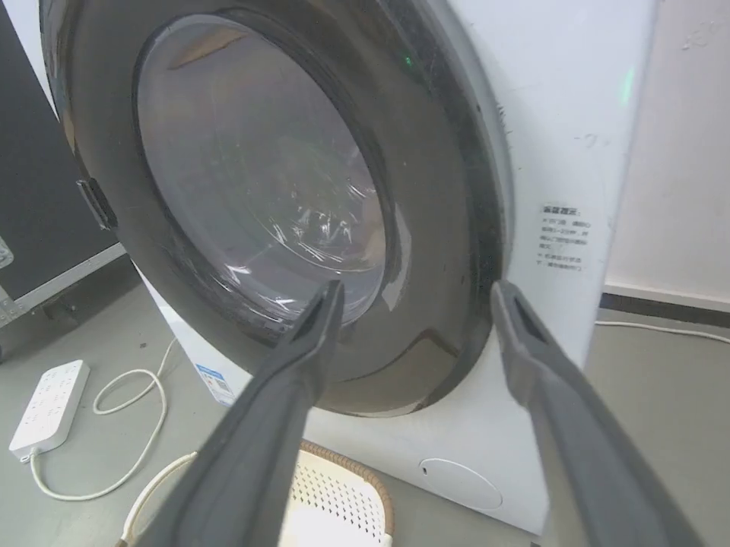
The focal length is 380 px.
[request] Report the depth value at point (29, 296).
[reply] Approx. 99.2 cm
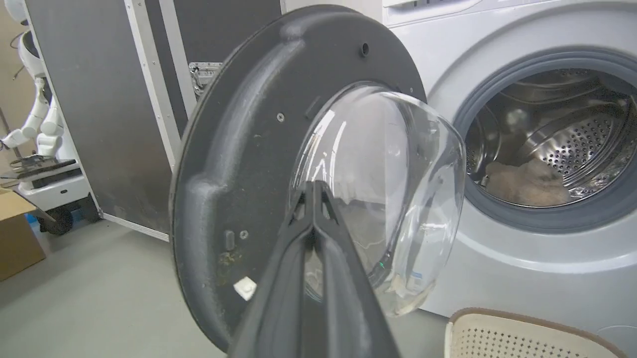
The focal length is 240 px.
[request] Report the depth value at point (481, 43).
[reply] Approx. 42.2 cm
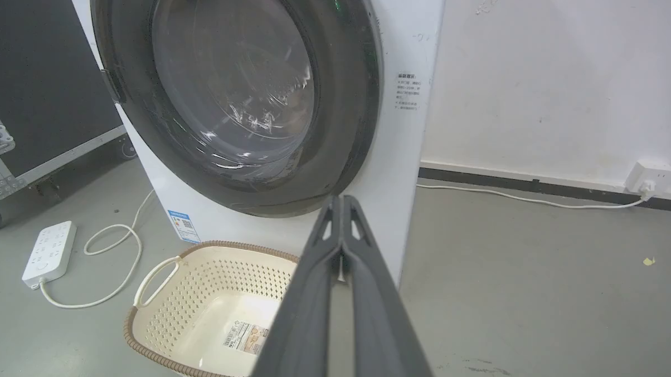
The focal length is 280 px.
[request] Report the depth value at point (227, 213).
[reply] Approx. 62.5 cm
